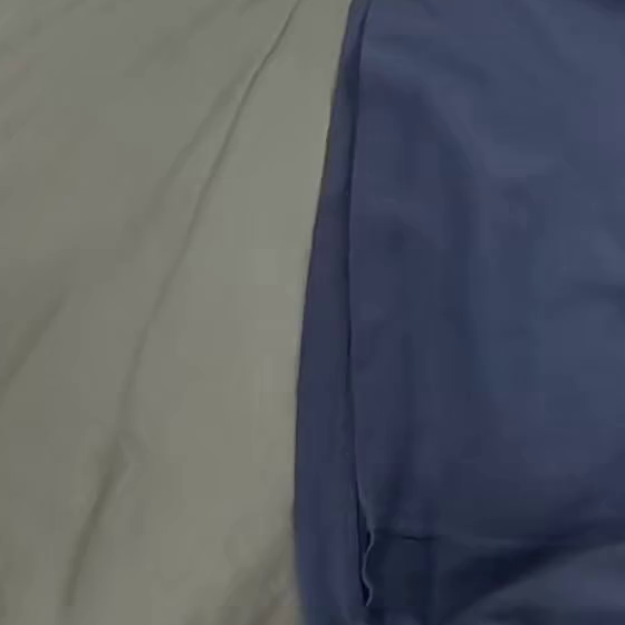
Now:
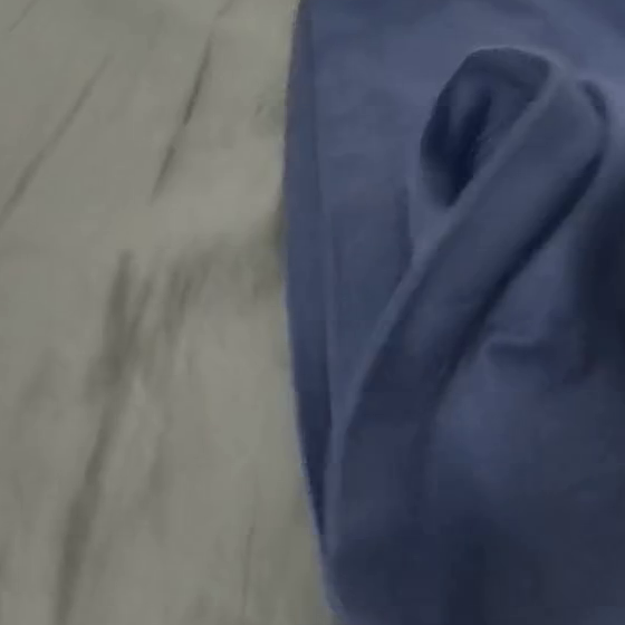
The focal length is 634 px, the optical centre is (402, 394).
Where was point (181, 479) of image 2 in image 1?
[163, 524]
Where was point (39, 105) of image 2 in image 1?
[77, 244]
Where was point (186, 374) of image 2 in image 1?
[172, 455]
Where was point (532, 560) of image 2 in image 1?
[390, 597]
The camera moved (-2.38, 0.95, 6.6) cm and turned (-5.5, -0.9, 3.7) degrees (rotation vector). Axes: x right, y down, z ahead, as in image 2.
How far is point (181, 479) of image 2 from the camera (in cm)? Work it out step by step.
Match in image 1: (163, 524)
Lens distortion: too large to triangulate
Depth by eye ≈ 12.1 cm
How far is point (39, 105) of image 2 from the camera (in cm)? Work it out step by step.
Match in image 1: (77, 244)
Lens distortion: too large to triangulate
Depth by eye ≈ 13.9 cm
